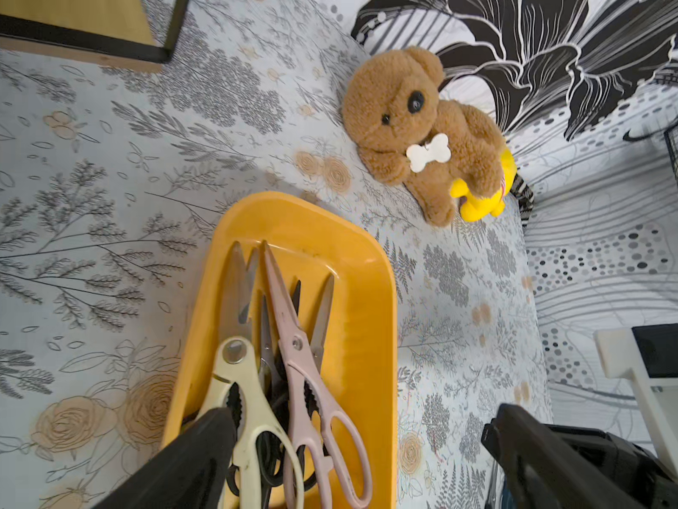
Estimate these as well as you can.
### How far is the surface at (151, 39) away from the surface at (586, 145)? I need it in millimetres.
810

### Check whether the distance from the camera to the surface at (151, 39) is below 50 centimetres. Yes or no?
yes

